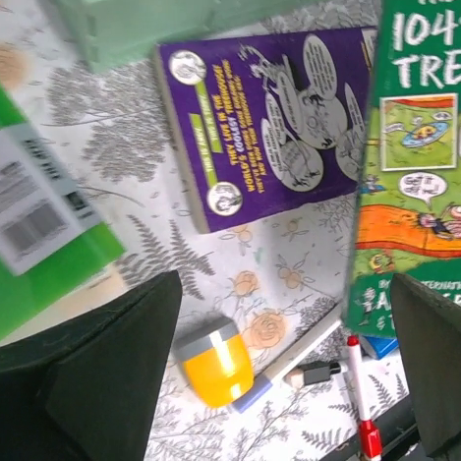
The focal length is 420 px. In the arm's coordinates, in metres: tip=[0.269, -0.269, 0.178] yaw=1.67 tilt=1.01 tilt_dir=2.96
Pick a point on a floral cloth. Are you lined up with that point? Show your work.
Floral cloth: pixel (262, 269)
Spot straight below the gripper: (194, 273)
Offset right in the image ≈ 0.051 m
Offset up in the image ≈ 0.002 m
Image right, in the arm's axes = (cos(yaw), sin(yaw)) = (cos(1.67), sin(1.67)) = (-0.099, 0.995)
Image up, in the arm's axes = (-sin(yaw), cos(yaw)) = (-0.995, -0.099)
Move = offset right × image right + offset up × image up = 0.051 × (-0.099, 0.995) + 0.002 × (-0.995, -0.099) = (-0.007, 0.051) m
New position = tip + move = (0.269, -0.269) + (-0.007, 0.051) = (0.262, -0.218) m
Distance to move = √((-0.007)² + 0.051²) = 0.051 m
Lined up (within 0.02 m)? 0.051 ≥ 0.02, so no
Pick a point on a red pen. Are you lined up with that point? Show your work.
Red pen: pixel (367, 431)
Spot straight below the gripper: (194, 273)
Offset right in the image ≈ 0.139 m
Offset up in the image ≈ -0.128 m
Image right, in the arm's axes = (cos(yaw), sin(yaw)) = (cos(1.67), sin(1.67)) = (-0.099, 0.995)
Image up, in the arm's axes = (-sin(yaw), cos(yaw)) = (-0.995, -0.099)
Move = offset right × image right + offset up × image up = 0.139 × (-0.099, 0.995) + (-0.128) × (-0.995, -0.099) = (0.114, 0.151) m
New position = tip + move = (0.269, -0.269) + (0.114, 0.151) = (0.383, -0.118) m
Distance to move = √(0.114² + 0.151²) = 0.189 m
Lined up (within 0.02 m)? 0.189 ≥ 0.02, so no
